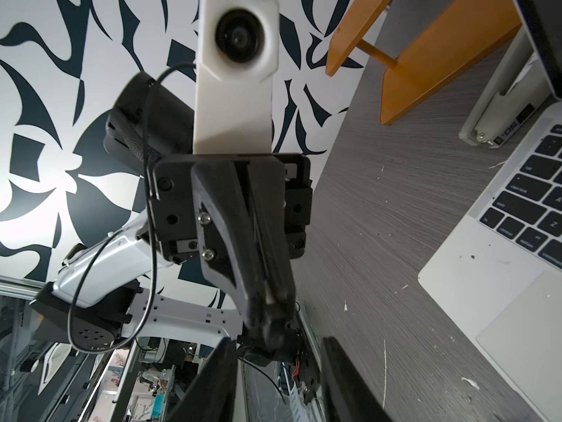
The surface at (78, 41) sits 0.522 meters from the camera.
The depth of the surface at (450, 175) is 0.306 meters.
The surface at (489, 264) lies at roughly 0.234 meters from the camera.
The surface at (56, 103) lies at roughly 0.545 meters from the camera.
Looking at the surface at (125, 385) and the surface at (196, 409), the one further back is the surface at (125, 385).
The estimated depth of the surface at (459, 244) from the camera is 0.265 meters.
